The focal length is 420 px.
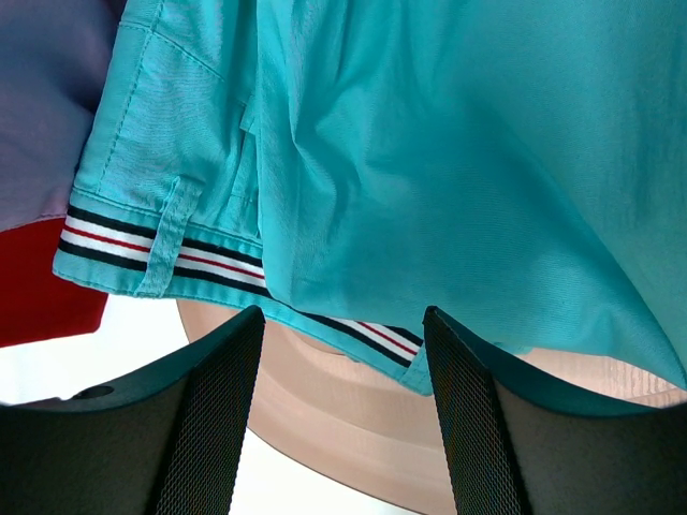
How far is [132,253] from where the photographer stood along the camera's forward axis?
0.172m

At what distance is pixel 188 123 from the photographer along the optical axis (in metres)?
0.169

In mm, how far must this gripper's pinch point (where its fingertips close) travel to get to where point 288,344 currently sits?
121

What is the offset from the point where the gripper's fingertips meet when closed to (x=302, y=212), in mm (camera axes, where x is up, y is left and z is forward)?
(38, 20, 42)

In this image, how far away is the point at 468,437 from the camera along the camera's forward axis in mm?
93

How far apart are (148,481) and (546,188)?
0.156 metres

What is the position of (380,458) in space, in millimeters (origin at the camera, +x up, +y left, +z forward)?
(-97, -16, 205)

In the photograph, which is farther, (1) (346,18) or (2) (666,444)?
(1) (346,18)

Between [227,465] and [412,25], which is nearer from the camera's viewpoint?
[227,465]

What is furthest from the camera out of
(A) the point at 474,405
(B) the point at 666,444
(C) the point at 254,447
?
(C) the point at 254,447

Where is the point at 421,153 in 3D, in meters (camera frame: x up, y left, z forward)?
(0.047, -0.032, 0.186)

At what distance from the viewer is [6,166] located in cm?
14.1

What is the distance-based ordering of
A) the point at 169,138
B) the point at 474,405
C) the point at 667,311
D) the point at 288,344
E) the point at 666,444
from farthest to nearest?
the point at 288,344 > the point at 169,138 > the point at 667,311 > the point at 474,405 > the point at 666,444

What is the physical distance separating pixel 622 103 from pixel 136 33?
6.50 inches

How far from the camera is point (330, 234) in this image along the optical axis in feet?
0.640

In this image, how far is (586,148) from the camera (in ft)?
0.444

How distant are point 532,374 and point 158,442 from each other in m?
0.071

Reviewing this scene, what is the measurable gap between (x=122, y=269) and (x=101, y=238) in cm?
1.5

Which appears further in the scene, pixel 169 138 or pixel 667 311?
pixel 169 138

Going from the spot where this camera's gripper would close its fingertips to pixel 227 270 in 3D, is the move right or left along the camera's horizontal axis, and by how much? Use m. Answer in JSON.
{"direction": "left", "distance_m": 0.059}

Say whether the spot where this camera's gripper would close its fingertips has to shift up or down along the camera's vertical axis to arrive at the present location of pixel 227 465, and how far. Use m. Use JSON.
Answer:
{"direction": "down", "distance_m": 0.034}

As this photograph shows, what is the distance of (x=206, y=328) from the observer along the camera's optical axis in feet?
0.781

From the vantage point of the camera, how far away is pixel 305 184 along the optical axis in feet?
0.622

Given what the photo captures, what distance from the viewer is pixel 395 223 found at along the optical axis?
0.187m

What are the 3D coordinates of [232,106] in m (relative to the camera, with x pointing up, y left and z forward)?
(0.068, 0.051, 0.184)

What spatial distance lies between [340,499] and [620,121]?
0.328 m

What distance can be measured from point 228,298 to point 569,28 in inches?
7.18
